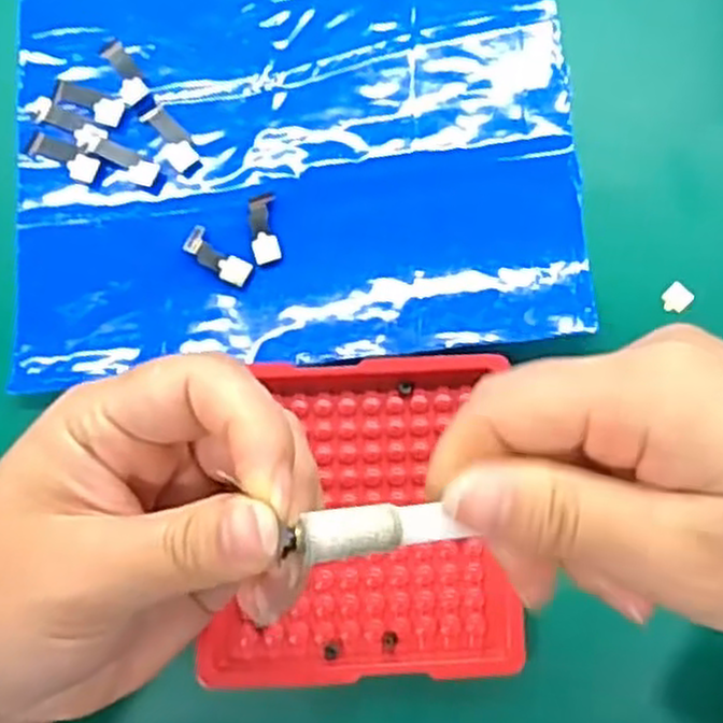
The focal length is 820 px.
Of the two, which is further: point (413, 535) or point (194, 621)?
point (194, 621)

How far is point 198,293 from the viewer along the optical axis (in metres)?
0.288

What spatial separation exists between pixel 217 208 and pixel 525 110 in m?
0.114

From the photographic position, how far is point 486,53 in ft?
0.957

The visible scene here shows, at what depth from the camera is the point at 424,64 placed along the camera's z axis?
0.296 meters

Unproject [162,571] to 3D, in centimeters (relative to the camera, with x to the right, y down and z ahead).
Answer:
(-4.0, 4.4, 17.7)

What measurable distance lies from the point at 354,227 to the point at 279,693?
15.5 cm

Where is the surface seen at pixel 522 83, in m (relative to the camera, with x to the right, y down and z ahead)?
(0.059, -0.100, 0.288)

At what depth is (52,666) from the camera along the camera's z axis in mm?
187

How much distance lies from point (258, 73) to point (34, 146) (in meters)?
0.083

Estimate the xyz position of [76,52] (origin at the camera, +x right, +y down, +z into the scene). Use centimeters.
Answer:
(-10.0, -11.2, 31.4)

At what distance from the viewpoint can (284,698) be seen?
258mm

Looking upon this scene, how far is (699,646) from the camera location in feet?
0.811

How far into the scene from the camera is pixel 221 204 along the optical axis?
29.6 centimetres

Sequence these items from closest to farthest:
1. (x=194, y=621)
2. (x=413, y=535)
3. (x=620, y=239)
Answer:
(x=413, y=535) < (x=194, y=621) < (x=620, y=239)

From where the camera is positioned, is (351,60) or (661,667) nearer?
(661,667)

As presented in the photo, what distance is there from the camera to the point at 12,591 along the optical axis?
0.607 ft

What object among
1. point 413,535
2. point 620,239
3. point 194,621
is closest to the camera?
point 413,535

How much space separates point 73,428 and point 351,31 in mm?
182

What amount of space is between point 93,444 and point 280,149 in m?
0.144

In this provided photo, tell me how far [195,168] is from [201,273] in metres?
0.041

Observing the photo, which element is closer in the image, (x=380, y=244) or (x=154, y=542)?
(x=154, y=542)

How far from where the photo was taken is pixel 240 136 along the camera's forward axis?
0.991ft
